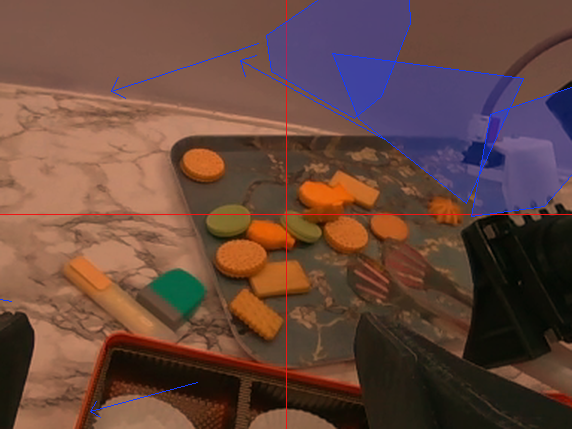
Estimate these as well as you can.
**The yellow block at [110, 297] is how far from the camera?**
478 mm.

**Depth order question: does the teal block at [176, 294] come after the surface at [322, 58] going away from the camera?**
No.

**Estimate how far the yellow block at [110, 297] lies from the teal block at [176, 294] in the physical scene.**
56 mm.

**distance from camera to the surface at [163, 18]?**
659 mm.

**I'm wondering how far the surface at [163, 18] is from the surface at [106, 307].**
350 mm.

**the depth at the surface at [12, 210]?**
529 mm.

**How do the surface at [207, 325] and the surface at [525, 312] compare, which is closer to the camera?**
The surface at [525, 312].

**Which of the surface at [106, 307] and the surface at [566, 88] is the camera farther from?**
The surface at [106, 307].

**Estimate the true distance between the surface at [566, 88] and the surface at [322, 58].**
398 mm.

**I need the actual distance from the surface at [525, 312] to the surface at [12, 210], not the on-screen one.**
440 mm.

